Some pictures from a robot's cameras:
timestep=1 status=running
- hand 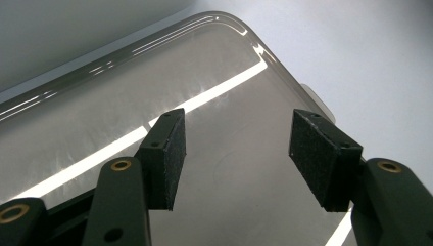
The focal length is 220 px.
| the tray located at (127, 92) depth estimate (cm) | 15.1 |
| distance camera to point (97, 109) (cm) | 14.3 |
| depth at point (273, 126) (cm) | 16.6 |
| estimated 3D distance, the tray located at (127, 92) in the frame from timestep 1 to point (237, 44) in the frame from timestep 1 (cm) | 9.7 |
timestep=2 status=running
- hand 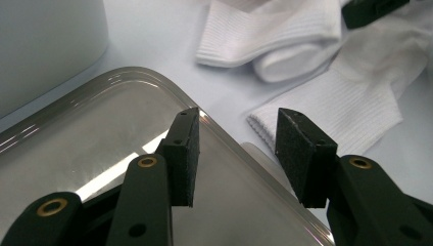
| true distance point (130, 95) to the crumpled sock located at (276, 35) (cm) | 11.1 |
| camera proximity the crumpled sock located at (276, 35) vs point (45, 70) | point (45, 70) |
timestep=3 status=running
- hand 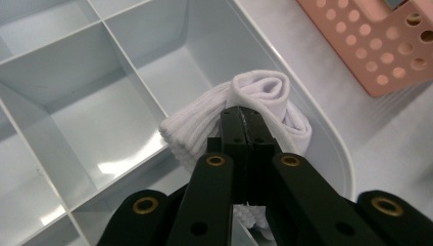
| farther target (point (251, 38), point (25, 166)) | point (25, 166) |
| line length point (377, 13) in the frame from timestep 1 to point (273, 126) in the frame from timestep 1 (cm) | 20.0 |
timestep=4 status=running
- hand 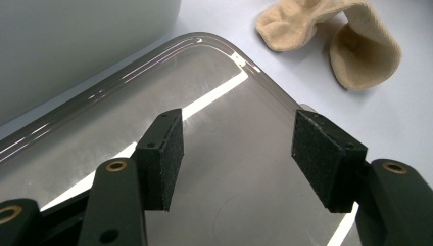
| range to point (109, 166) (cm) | 6.9 |
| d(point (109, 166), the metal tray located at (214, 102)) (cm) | 9.2 |
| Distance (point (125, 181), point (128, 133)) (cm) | 7.5 |
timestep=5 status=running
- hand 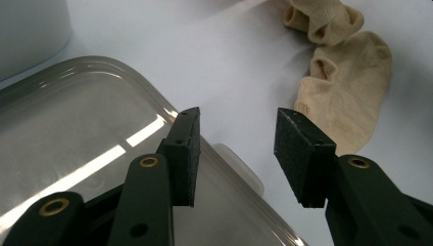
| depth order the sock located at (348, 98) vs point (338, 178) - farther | sock located at (348, 98) |
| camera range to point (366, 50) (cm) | 21.9 |
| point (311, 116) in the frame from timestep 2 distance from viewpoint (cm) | 17.1 |
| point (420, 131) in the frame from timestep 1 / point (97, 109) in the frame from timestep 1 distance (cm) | 26.7 |
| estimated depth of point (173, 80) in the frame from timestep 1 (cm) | 16.1 |
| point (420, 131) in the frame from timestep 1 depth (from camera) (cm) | 19.8 |
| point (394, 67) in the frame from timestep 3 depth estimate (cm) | 18.2 |
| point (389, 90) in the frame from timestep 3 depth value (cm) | 19.6 |
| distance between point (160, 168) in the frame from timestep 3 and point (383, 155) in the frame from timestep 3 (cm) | 20.2 |
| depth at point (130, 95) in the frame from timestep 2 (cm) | 14.7 |
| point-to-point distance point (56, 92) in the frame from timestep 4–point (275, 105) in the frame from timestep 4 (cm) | 14.0 |
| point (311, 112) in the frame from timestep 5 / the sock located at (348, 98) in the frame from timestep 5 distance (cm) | 6.5 |
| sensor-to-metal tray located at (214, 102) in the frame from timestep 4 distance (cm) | 15.1 |
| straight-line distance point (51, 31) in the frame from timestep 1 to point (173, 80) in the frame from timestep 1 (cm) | 7.4 |
